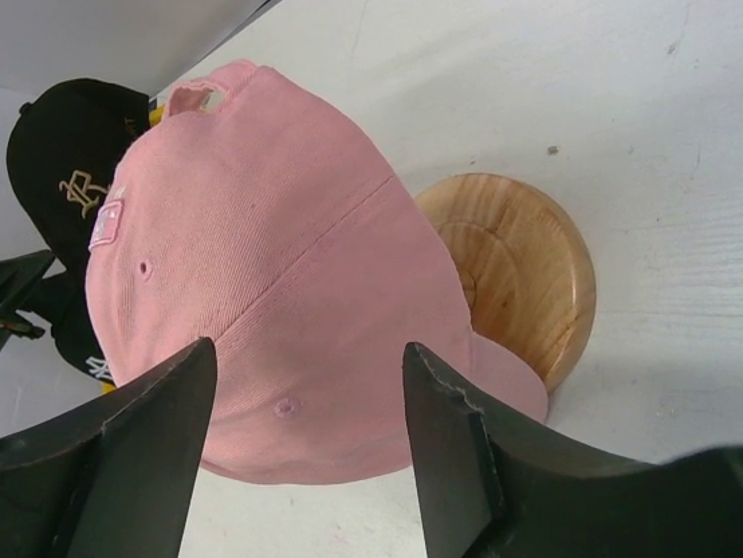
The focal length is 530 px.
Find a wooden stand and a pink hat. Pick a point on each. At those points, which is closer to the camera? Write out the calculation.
Wooden stand: pixel (518, 267), depth ≈ 30.1 cm
Pink hat: pixel (263, 287), depth ≈ 16.8 cm
Depths: 16.8 < 30.1
Answer: pink hat
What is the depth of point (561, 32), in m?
0.307
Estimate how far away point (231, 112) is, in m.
0.190
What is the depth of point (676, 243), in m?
0.260
